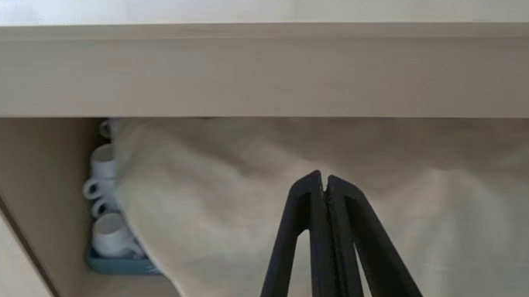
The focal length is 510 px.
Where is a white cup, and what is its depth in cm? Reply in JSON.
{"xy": [113, 240], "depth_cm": 84.2}
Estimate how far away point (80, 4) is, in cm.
49.6
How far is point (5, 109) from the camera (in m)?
0.545
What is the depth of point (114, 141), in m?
0.837
